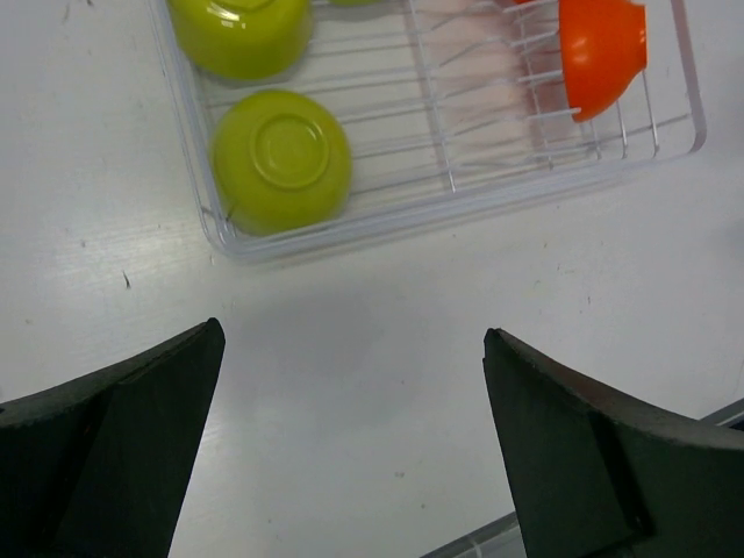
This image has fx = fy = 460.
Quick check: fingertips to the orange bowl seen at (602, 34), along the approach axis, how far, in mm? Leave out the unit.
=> 283
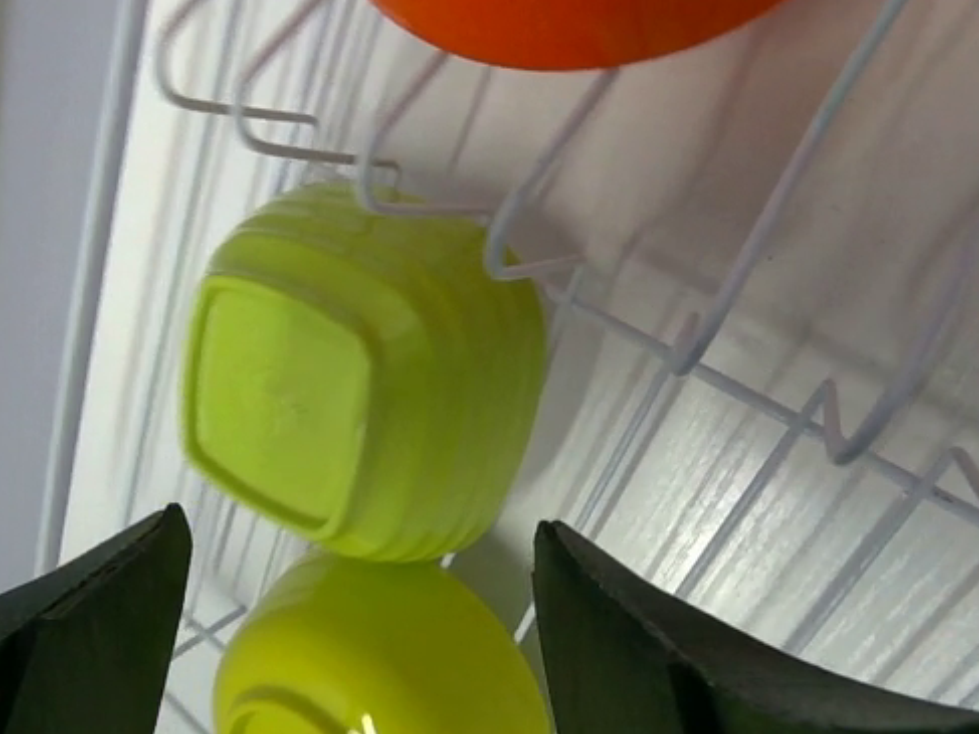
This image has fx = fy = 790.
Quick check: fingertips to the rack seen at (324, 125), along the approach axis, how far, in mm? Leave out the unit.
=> 160
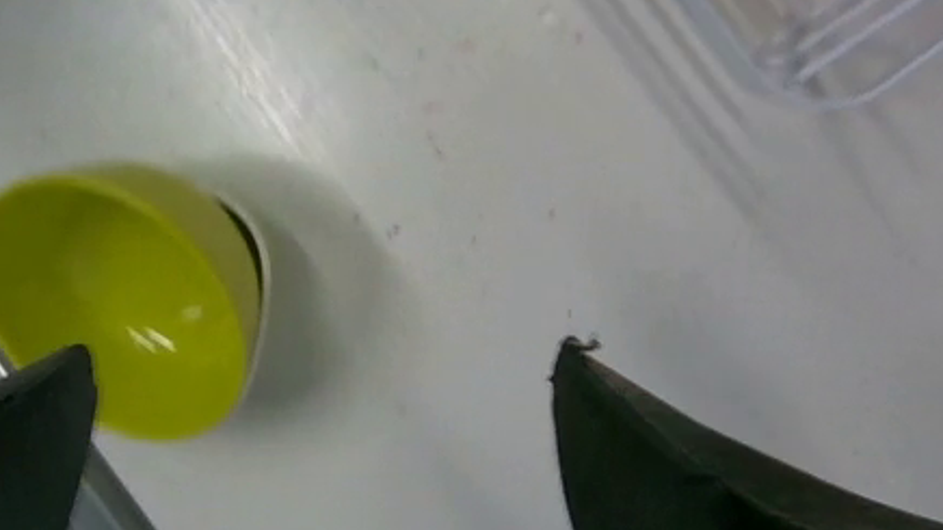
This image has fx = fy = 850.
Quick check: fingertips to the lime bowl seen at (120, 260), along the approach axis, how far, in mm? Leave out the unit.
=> 141
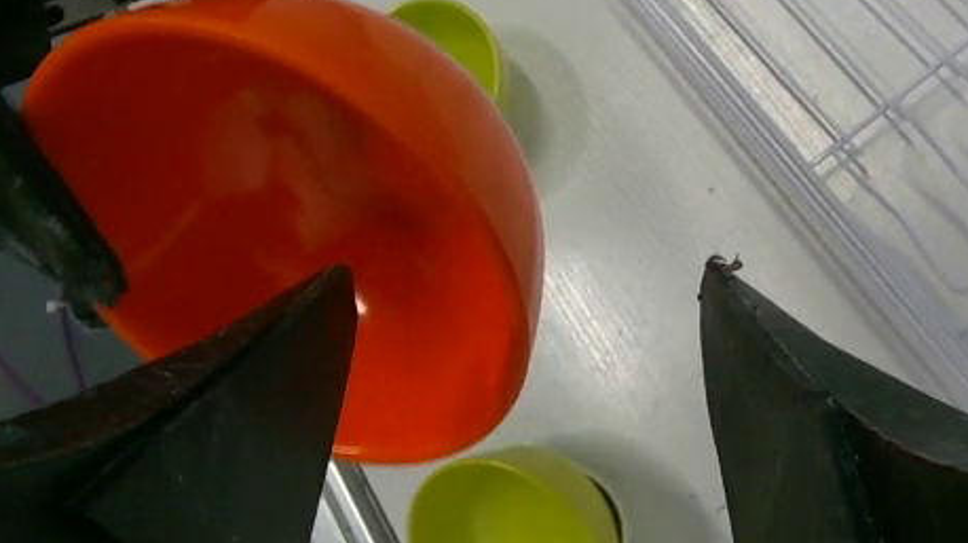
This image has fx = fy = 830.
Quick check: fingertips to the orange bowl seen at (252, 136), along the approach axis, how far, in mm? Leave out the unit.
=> 43
